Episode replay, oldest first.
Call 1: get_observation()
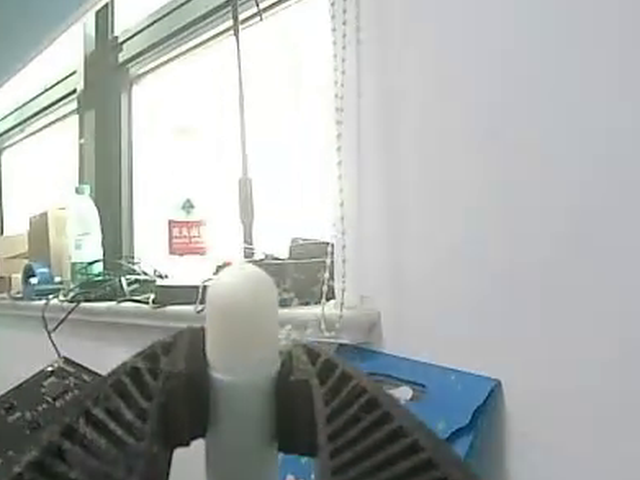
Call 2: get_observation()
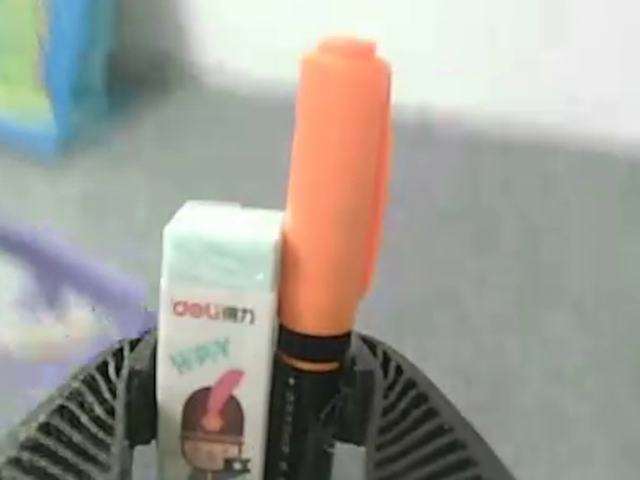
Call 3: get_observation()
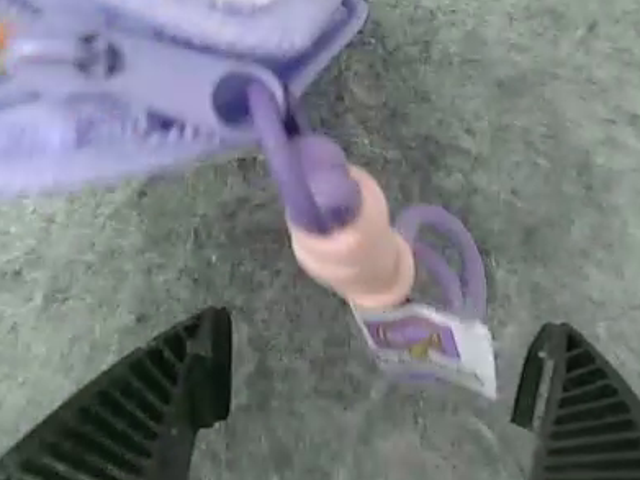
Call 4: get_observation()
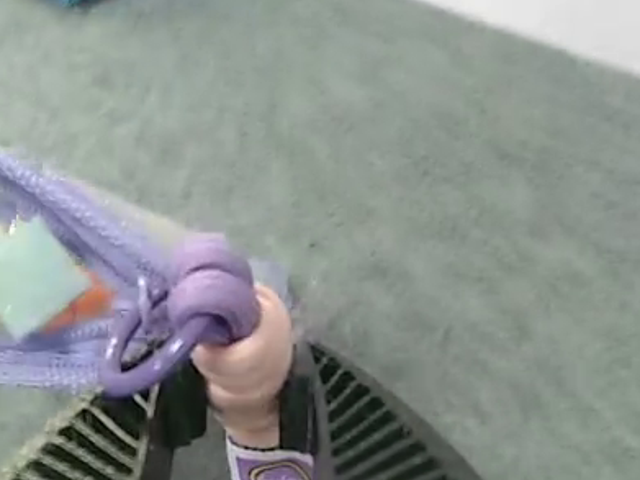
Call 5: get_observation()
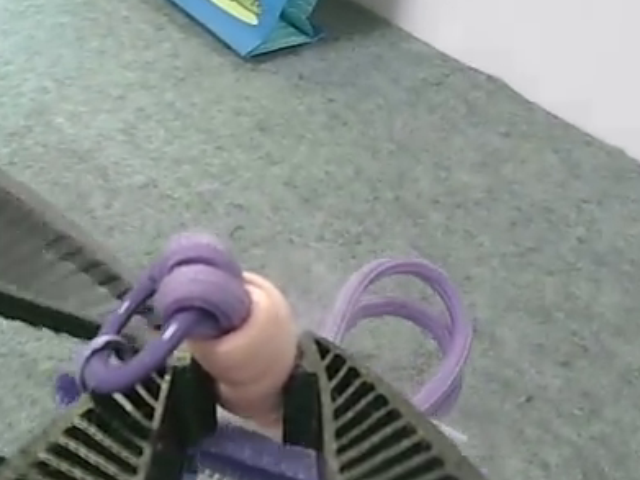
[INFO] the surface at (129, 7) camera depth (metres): 0.617
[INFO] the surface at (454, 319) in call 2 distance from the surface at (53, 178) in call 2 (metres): 0.326
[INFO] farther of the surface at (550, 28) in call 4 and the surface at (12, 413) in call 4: surface at (550, 28) in call 4
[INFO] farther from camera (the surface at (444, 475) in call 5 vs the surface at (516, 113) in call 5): surface at (516, 113) in call 5
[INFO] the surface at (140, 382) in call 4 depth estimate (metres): 0.104
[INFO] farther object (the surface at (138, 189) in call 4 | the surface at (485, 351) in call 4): surface at (138, 189) in call 4
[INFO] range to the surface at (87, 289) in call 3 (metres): 0.240
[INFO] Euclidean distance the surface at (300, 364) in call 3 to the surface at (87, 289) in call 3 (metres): 0.075
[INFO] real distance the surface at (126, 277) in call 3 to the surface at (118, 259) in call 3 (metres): 0.007
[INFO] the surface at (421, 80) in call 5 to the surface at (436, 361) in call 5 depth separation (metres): 0.190
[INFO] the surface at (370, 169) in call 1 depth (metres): 0.753
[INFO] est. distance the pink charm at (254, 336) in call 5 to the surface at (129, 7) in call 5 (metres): 0.576
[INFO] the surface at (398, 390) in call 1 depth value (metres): 0.666
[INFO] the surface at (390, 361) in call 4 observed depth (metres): 0.312
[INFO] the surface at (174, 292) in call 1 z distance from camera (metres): 1.154
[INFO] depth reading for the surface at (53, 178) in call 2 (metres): 0.552
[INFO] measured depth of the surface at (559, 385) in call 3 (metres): 0.111
